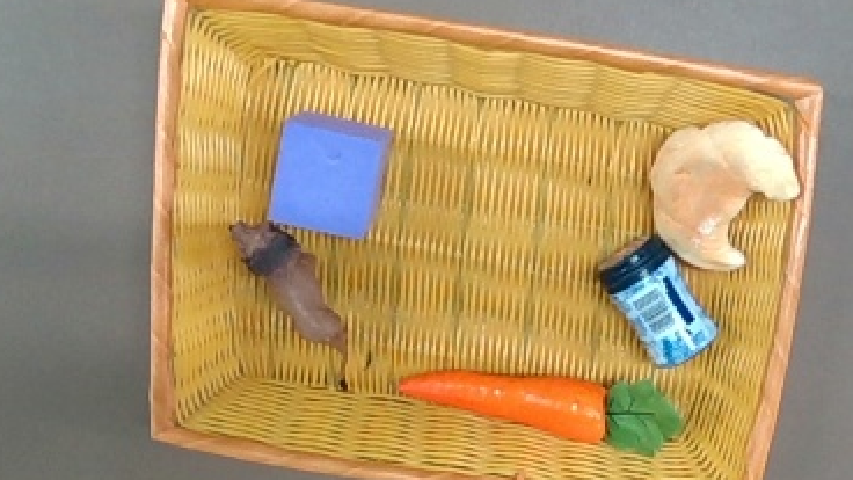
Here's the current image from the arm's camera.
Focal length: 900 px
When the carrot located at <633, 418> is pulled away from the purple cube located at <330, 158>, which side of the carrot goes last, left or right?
left
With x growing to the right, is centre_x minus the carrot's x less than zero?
yes
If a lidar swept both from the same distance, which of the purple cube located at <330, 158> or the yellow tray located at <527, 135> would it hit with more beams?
the yellow tray
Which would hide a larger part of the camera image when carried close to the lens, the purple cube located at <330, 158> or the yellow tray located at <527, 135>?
the yellow tray
